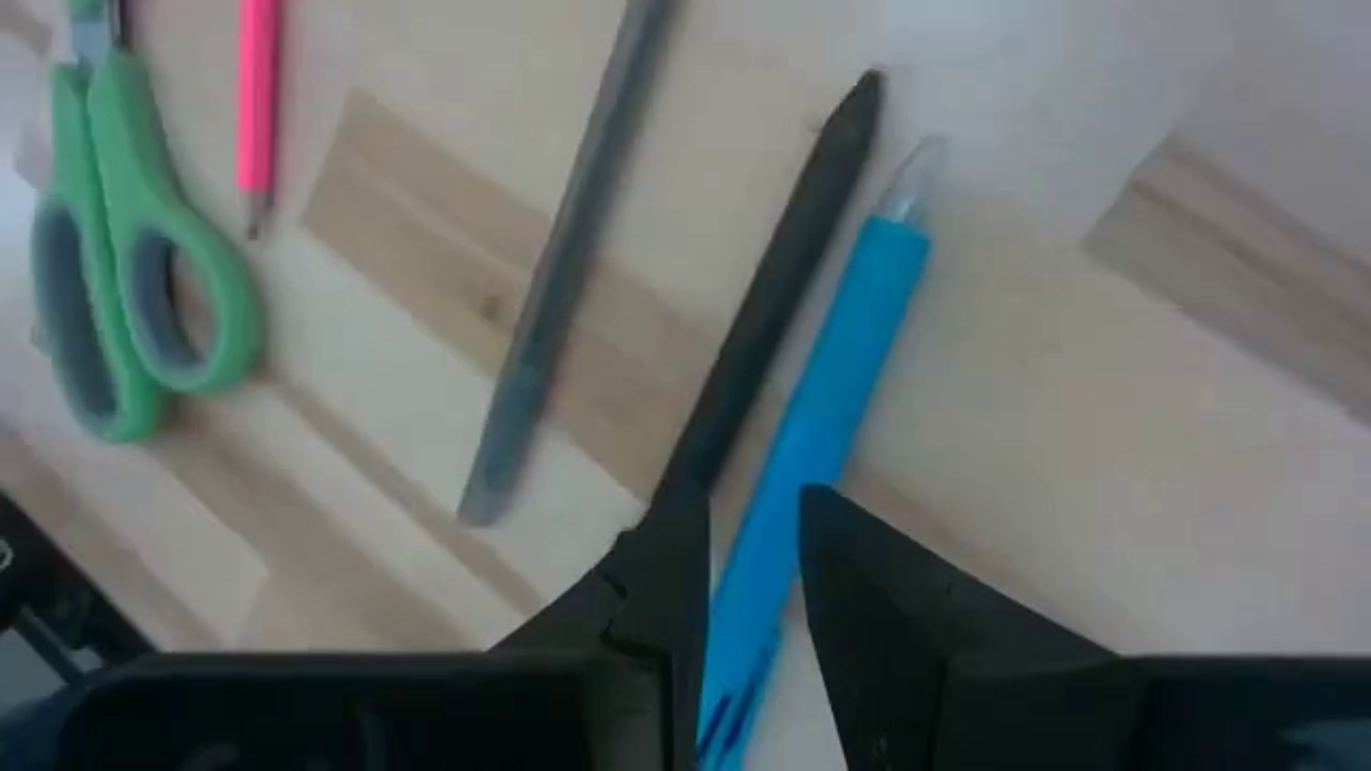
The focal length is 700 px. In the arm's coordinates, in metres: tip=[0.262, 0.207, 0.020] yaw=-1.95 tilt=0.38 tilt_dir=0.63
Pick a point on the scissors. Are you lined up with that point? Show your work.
Scissors: at (116, 223)
Going straight down, the gripper lands at: (788, 469)
Offset right in the image ≈ -0.178 m
Offset up in the image ≈ 0.050 m
Image right, in the arm's axes = (cos(yaw), sin(yaw)) = (cos(-1.95), sin(-1.95)) = (-0.370, -0.929)
Image up, in the arm's axes = (-sin(yaw), cos(yaw)) = (0.929, -0.370)
Move = offset right × image right + offset up × image up = -0.178 × (-0.370, -0.929) + 0.050 × (0.929, -0.370) = (0.112, 0.147) m
Target = tip + move = (0.262, 0.207) + (0.112, 0.147) = (0.374, 0.354) m
Distance to move = √(0.112² + 0.147²) = 0.185 m
Lined up (within 0.02 m)? 0.185 ≥ 0.02, so no
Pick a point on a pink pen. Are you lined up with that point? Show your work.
Pink pen: at (253, 146)
Going straight down, the gripper lands at: (788, 469)
Offset right in the image ≈ -0.136 m
Offset up in the image ≈ 0.069 m
Image right, in the arm's axes = (cos(yaw), sin(yaw)) = (cos(-1.95), sin(-1.95)) = (-0.370, -0.929)
Image up, in the arm's axes = (-sin(yaw), cos(yaw)) = (0.929, -0.370)
Move = offset right × image right + offset up × image up = -0.136 × (-0.370, -0.929) + 0.069 × (0.929, -0.370) = (0.114, 0.101) m
Target = tip + move = (0.262, 0.207) + (0.114, 0.101) = (0.376, 0.308) m
Distance to move = √(0.114² + 0.101²) = 0.152 m
Lined up (within 0.02 m)? 0.152 ≥ 0.02, so no
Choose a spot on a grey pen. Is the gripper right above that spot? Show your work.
Grey pen: at (588, 200)
Going straight down, the gripper lands at: (788, 469)
Offset right in the image ≈ -0.047 m
Offset up in the image ≈ 0.052 m
Image right, in the arm's axes = (cos(yaw), sin(yaw)) = (cos(-1.95), sin(-1.95)) = (-0.370, -0.929)
Image up, in the arm's axes = (-sin(yaw), cos(yaw)) = (0.929, -0.370)
Move = offset right × image right + offset up × image up = -0.047 × (-0.370, -0.929) + 0.052 × (0.929, -0.370) = (0.066, 0.024) m
Target = tip + move = (0.262, 0.207) + (0.066, 0.024) = (0.328, 0.231) m
Distance to move = √(0.066² + 0.024²) = 0.070 m
Lined up (within 0.02 m)? 0.070 ≥ 0.02, so no
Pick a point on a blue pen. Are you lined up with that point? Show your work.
Blue pen: at (887, 260)
Going straight down, the gripper lands at: (788, 469)
Offset right in the image ≈ 0.017 m
Offset up in the image ≈ 0.039 m
Image right, in the arm's axes = (cos(yaw), sin(yaw)) = (cos(-1.95), sin(-1.95)) = (-0.370, -0.929)
Image up, in the arm's axes = (-sin(yaw), cos(yaw)) = (0.929, -0.370)
Move = offset right × image right + offset up × image up = 0.017 × (-0.370, -0.929) + 0.039 × (0.929, -0.370) = (0.030, -0.030) m
Target = tip + move = (0.262, 0.207) + (0.030, -0.030) = (0.292, 0.177) m
Distance to move = √(0.030² + (-0.030)²) = 0.042 m
Lined up (within 0.02 m)? 0.042 ≥ 0.02, so no
